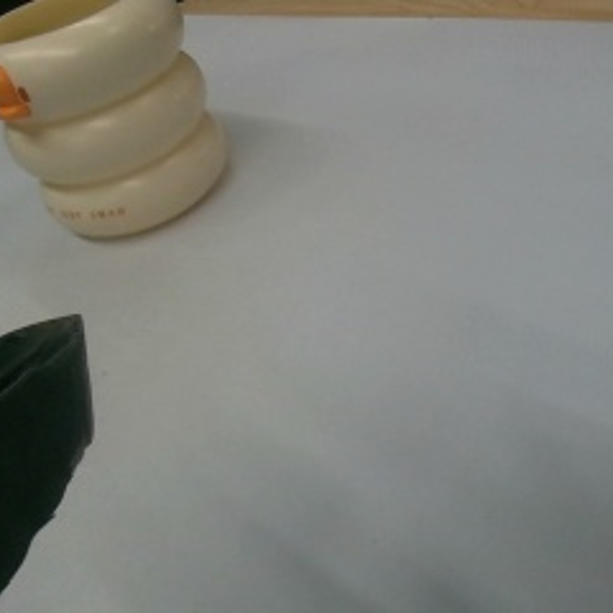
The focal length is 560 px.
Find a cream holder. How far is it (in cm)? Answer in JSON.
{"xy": [80, 72], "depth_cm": 22.4}
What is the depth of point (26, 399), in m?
0.07
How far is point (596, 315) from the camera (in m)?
0.18
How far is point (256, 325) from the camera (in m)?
0.22
